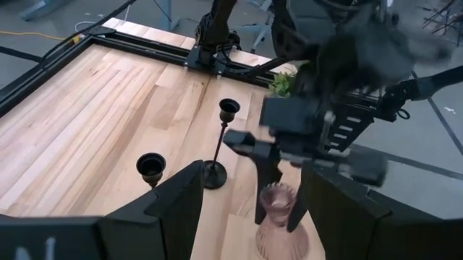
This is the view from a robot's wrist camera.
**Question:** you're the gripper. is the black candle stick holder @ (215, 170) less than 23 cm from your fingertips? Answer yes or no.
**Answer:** no

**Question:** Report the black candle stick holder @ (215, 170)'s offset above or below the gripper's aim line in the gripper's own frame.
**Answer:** down: 19.5 cm

